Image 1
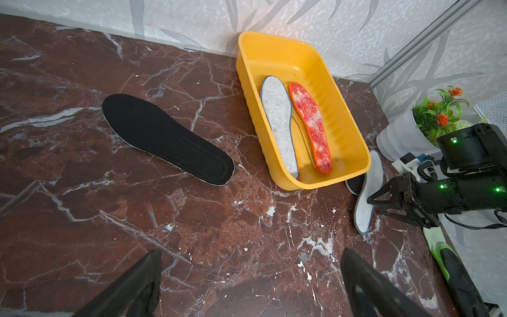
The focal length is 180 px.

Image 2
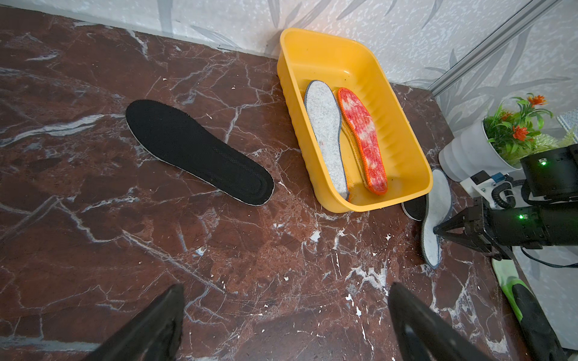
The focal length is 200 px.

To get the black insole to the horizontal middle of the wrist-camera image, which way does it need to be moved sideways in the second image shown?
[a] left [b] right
b
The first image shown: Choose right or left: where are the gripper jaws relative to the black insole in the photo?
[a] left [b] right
b
